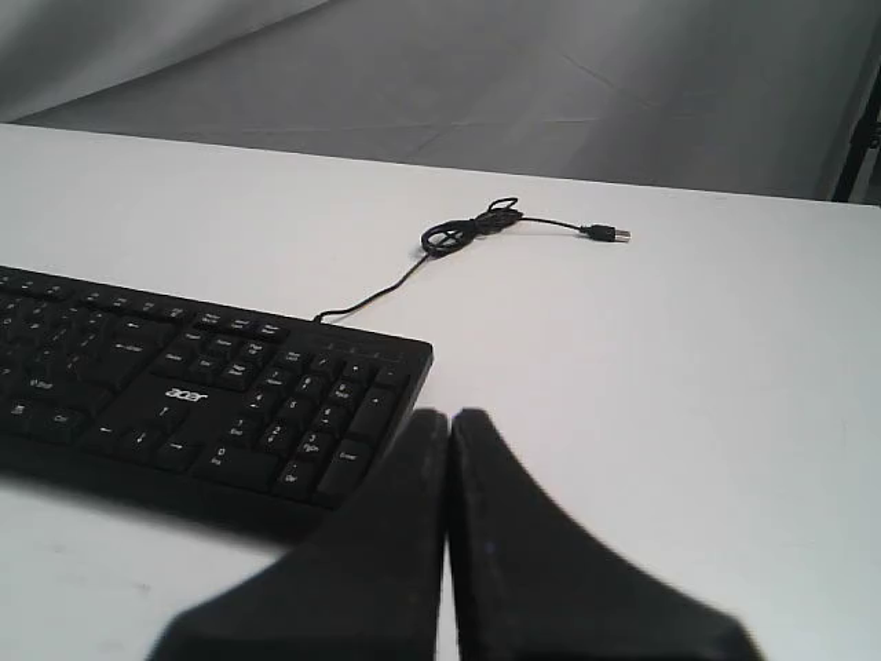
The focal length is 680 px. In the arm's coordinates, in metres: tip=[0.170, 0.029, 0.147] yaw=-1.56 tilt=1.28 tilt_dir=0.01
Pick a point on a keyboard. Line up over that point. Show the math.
Keyboard: pixel (207, 400)
Where the gripper would land: below the picture
Error right in the picture ≈ -0.116 m
Error up in the picture ≈ 0.177 m
Picture right, in the arm's axes = (cos(yaw), sin(yaw)) = (cos(-1.56), sin(-1.56)) = (0.011, -1.000)
Picture up, in the arm's axes = (-sin(yaw), cos(yaw)) = (1.000, 0.011)
Move = error right * picture right + error up * picture up = -0.116 * (0.011, -1.000) + 0.177 * (1.000, 0.011) = (0.176, 0.118) m
Target = tip + move = (0.170, 0.029) + (0.176, 0.118) = (0.346, 0.147) m
Distance to move = sqrt(0.176^2 + 0.118^2) = 0.212 m
Already lined up (within 0.02 m)? 0.212 >= 0.02, so no
